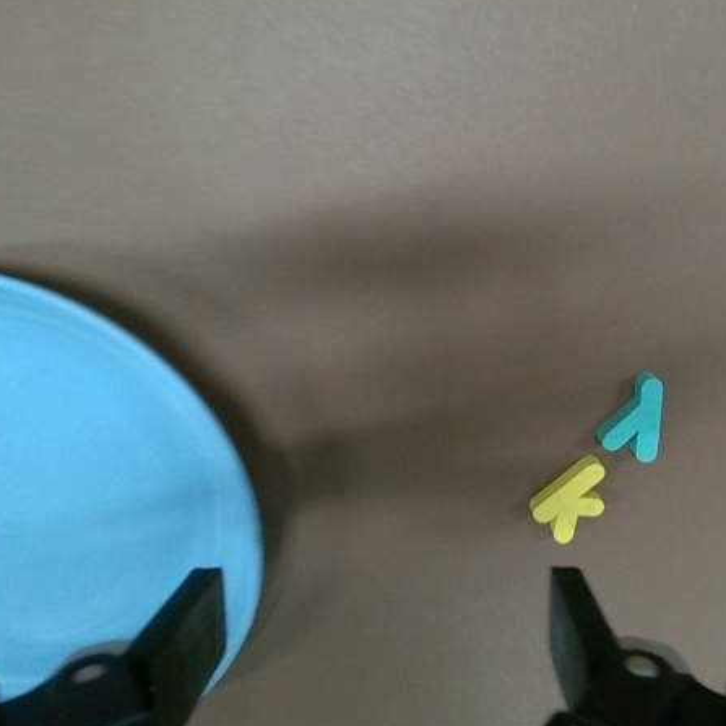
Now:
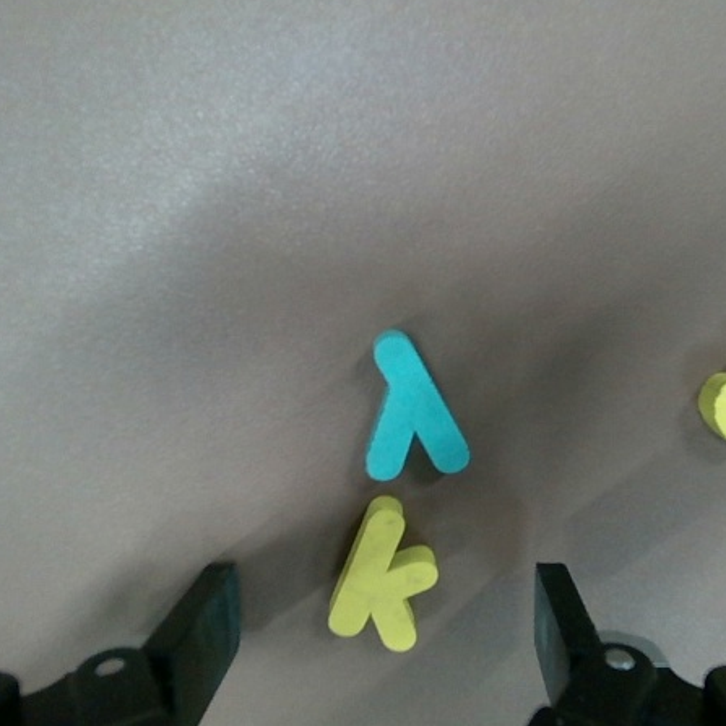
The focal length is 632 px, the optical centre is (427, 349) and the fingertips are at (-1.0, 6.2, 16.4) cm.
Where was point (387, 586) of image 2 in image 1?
[575, 505]
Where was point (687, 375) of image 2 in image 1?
out of view
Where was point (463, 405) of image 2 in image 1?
[667, 430]
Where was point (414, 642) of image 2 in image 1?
[569, 540]
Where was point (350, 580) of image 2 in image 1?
[559, 493]
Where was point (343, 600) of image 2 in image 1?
[549, 501]
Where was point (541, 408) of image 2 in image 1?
[700, 449]
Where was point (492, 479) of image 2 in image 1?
[656, 474]
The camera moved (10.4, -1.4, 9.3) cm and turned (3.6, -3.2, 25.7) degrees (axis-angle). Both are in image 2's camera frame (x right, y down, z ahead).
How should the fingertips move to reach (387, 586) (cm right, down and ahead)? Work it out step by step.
In image 1: (575, 505)
Lens distortion: small
With the camera's turn undone = (575, 505) rotated by (-3.6, 3.2, -25.7) degrees = (678, 459)
Disparity in x = 678 - 387 = 291 px
Pixels from centre = 678 - 427 = 251 px
Depth = (focal length * move right - pixels from centre * move ahead) / disparity = (632 * 10.4 - 251 * 9.3) / 291 = (6572.8 - 2334.3) / 291 = 4238.5 / 291 = 14.6 cm
Right of the camera = (x - centre x) * depth / focal length = (387 - 427) * 14.6 / 632 = -0.9 cm
Down from the camera = (y - centre y) * depth / focal length = (586 - 349) * 14.6 / 632 = 5.5 cm
Offset = (right, down, depth) - fingertips = (-0.9, 5.5, 14.6) - (-1.0, 6.2, 16.4) = (0.1, -0.7, -1.8) cm
Between the fingers? yes
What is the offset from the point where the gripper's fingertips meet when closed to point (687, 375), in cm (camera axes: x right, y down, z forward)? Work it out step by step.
In image 1: out of view, so can't triangulate
Estimated depth ~ 15.3 cm
Right of the camera = (x - centre x) * depth / focal length = (687 - 427) * 15.3 / 632 = 6.3 cm
Down from the camera = (y - centre y) * depth / focal length = (375 - 349) * 15.3 / 632 = 0.6 cm
Offset = (right, down, depth) - fingertips = (6.3, 0.6, 15.3) - (-1.0, 6.2, 16.4) = (7.3, -5.6, -1.1) cm
Between the fingers? no
